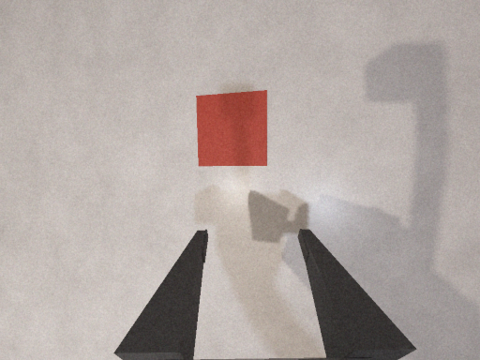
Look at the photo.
Q: Which direction and how far sideways to align the fingertips with the tile at column 232, row 128, in centimetres? Answer in a sentence.
A: Measured left/right from the fingertips, the tile at column 232, row 128 sits 1.5 centimetres left.
Q: What is the depth value of the tile at column 232, row 128, in centimetres? Answer in a sentence.
A: The camera sees the tile at column 232, row 128 at a depth of 20.4 centimetres.
Q: Would you say the surface at column 311, row 16 is left or right of the gripper? Answer in a sentence.
A: Aligning the TCP with the surface at column 311, row 16 requires a shift to the right.
